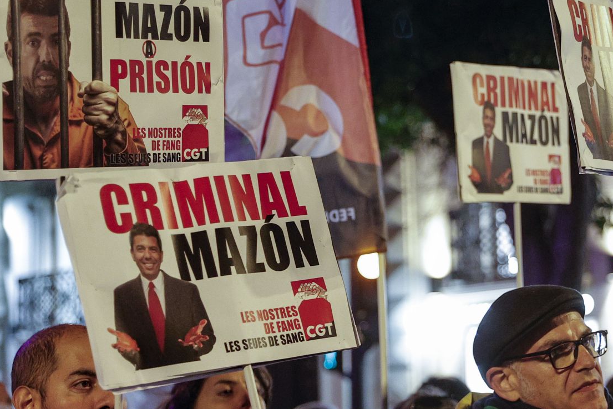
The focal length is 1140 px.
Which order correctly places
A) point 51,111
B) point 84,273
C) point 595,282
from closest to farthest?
point 84,273
point 51,111
point 595,282

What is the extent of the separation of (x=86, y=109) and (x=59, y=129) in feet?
0.39

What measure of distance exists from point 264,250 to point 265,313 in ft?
0.65

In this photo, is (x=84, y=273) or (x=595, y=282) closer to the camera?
(x=84, y=273)

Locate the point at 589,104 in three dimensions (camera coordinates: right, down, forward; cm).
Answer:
(96, -34, 383)

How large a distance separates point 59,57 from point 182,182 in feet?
2.36

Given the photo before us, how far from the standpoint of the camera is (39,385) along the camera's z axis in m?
3.30

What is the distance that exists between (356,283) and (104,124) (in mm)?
15107

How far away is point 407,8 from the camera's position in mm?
11124

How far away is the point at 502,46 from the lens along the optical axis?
10834 mm

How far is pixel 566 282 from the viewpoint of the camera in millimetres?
10810

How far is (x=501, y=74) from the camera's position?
19.7 ft

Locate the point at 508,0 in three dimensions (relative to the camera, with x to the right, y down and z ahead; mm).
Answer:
(1884, -1899, 10578)

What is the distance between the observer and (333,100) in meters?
5.67

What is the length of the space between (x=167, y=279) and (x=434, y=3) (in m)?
8.50

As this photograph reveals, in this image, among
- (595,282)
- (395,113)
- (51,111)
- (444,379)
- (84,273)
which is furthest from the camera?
(595,282)

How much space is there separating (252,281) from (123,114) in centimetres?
79

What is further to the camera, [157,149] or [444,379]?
[444,379]

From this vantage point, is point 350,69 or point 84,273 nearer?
point 84,273

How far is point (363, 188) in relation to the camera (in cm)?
551

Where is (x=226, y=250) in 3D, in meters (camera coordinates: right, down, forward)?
(-0.24, 0.13, 3.38)

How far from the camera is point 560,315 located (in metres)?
3.43

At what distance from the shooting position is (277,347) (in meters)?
3.36
